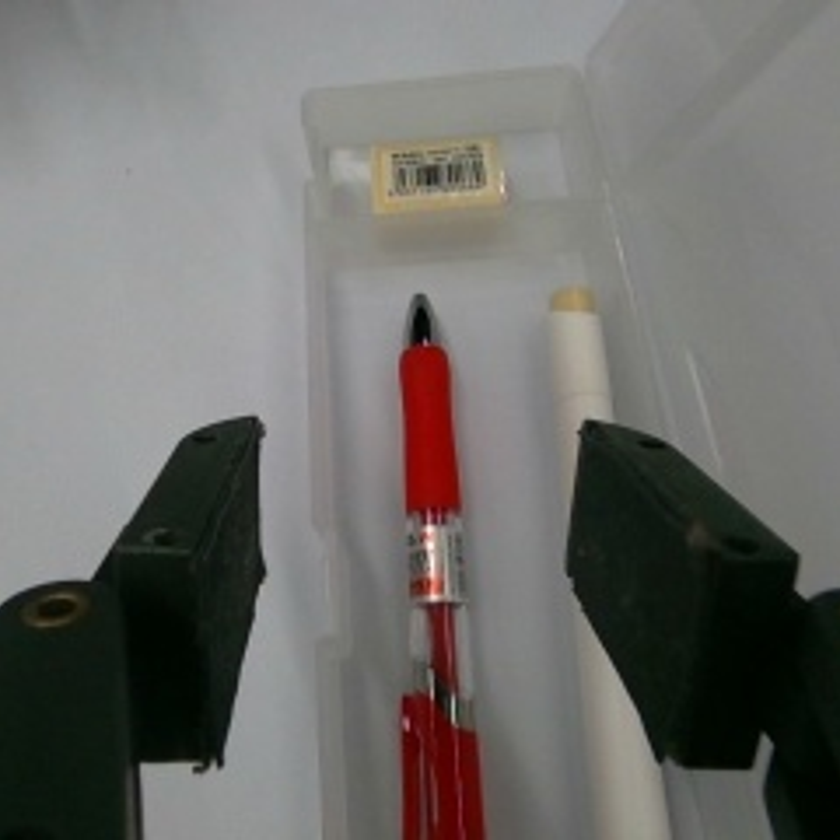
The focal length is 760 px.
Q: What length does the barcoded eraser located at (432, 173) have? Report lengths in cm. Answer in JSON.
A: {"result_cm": 3.2}
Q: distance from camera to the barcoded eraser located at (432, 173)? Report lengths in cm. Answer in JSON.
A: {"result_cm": 19.0}
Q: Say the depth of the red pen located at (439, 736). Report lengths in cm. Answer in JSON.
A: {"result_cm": 14.2}
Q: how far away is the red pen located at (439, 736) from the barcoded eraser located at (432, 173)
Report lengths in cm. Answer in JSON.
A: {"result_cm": 13.0}
